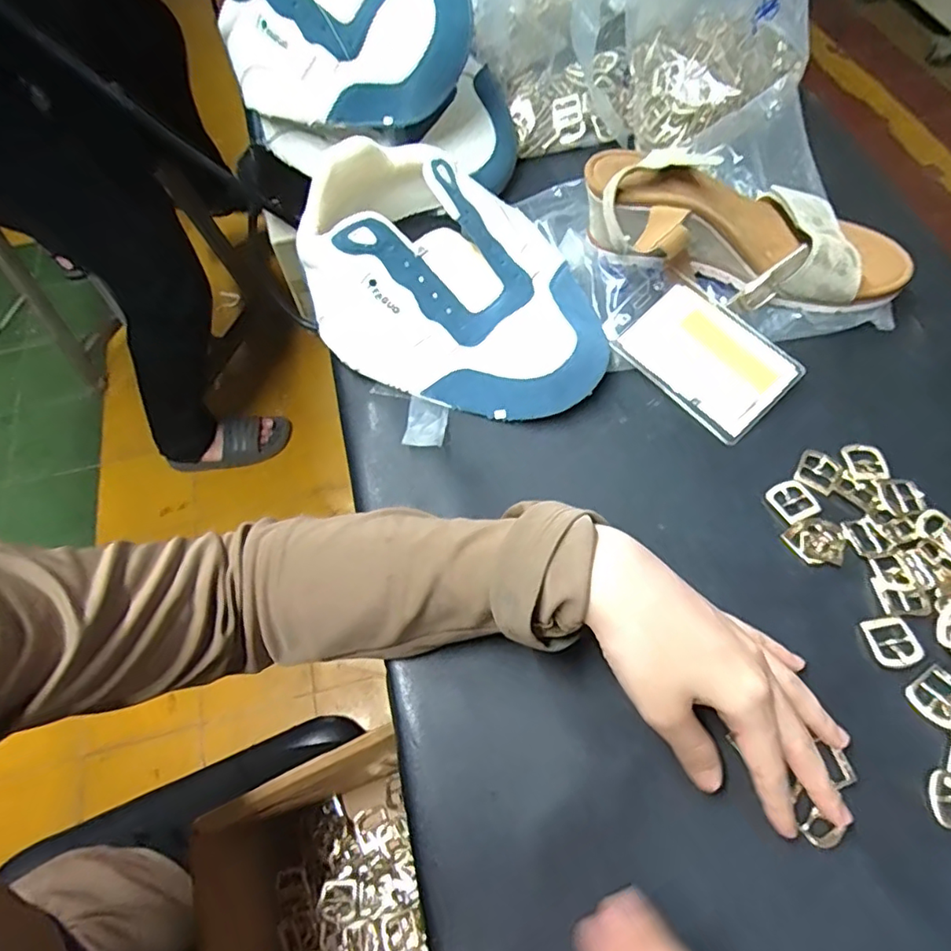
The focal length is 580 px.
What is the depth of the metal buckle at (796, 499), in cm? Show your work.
Endpoints: (776, 484), (808, 518)
Physical span: about 3.0 cm
Apparent span = sqrt((808 - 776)^2 + (518 - 484)^2) = 47 px
Distance from the camera = focal length * physical span / apparent span = 580 * 3.0 / 47 = 37.0 cm
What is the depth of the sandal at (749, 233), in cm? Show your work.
Endpoints: (585, 165), (906, 285)
Physical span: about 25.4 cm
Apparent span = sqrt((906 - 585)^2 + (285 - 165)^2) = 343 px
Distance from the camera = focal length * physical span / apparent span = 580 * 25.4 / 343 = 43.0 cm
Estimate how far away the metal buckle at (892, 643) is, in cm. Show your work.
Endpoints: (881, 617), (905, 669)
Physical span: about 3.2 cm
Apparent span = sqrt((905 - 881)^2 + (669 - 617)^2) = 57 px
Distance from the camera = focal length * physical span / apparent span = 580 * 3.2 / 57 = 32.6 cm
